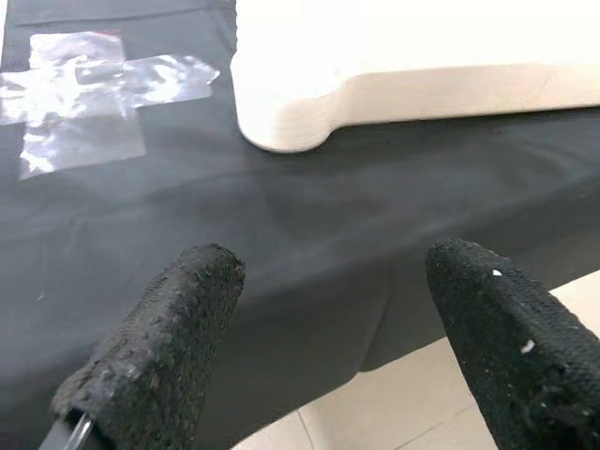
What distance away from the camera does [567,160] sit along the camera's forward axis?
22.0 centimetres

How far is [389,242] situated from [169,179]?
4.34 inches

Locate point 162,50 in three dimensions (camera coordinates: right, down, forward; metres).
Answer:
(-0.095, -0.118, 0.256)

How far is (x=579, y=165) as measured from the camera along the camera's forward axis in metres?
0.220

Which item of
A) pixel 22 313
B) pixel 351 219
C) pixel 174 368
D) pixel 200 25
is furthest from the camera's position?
pixel 200 25

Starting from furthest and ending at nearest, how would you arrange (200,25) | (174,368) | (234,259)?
(200,25)
(234,259)
(174,368)

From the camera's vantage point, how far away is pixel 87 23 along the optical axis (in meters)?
0.269

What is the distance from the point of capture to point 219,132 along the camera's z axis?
21.0 cm

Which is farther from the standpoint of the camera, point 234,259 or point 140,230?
point 140,230

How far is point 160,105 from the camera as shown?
0.222 m

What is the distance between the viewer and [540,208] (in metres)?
0.203

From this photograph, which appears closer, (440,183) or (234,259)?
(234,259)

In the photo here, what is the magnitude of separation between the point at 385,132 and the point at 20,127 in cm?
19.8

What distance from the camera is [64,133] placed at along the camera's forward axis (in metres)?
0.199

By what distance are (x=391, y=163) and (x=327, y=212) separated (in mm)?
48

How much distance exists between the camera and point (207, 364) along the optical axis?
7.8 cm

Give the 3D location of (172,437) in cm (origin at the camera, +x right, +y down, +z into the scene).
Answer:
(-2.2, 3.5, 6.3)

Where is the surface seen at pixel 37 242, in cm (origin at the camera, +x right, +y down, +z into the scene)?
(-11.1, 0.7, 15.8)

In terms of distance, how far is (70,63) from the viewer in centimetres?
23.6

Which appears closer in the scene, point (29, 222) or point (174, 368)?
point (174, 368)

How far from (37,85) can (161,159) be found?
0.098 meters

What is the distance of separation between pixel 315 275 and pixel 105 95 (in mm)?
166

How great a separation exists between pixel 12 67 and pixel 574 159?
33.9cm
